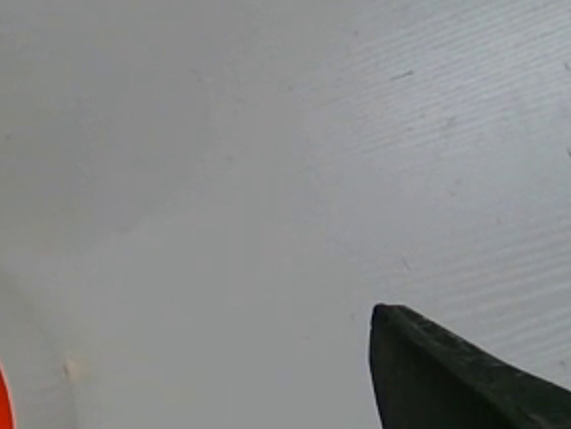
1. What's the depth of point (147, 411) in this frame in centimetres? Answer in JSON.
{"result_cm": 37.3}
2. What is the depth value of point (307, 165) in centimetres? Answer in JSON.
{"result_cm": 38.3}
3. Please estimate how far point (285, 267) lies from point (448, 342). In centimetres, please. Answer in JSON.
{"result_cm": 25.7}
